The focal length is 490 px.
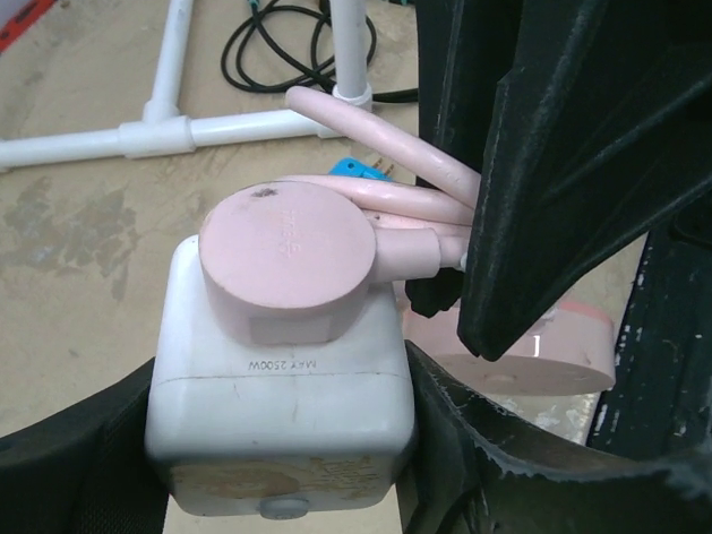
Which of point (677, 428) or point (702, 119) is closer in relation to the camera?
point (702, 119)

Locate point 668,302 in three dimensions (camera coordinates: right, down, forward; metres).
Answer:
(0.230, 0.026, 0.372)

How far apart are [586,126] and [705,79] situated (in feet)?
0.079

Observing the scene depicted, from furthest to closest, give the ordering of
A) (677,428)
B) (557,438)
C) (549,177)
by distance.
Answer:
(677,428), (549,177), (557,438)

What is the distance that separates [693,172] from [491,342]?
0.057 meters

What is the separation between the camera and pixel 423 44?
0.374 ft

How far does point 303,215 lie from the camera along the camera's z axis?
0.324 ft

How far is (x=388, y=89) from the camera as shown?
1.585ft

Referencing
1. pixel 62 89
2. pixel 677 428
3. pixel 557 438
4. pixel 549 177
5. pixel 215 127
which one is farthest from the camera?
pixel 62 89

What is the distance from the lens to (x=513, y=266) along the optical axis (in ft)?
0.333

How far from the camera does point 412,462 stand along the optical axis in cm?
10.5

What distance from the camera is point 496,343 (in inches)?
4.27

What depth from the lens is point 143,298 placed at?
0.393 m

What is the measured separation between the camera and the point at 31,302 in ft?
1.295

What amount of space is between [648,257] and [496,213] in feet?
1.161

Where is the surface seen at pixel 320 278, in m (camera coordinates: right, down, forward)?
(-0.007, 0.002, 0.090)

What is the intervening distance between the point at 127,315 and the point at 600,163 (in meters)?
0.377

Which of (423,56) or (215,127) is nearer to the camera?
(423,56)

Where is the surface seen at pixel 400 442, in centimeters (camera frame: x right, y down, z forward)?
(0.9, 3.5, 9.7)

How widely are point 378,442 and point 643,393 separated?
32.0cm

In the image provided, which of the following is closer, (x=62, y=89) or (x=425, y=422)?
(x=425, y=422)

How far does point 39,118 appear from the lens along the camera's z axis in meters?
0.491

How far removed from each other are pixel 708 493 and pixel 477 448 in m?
0.041
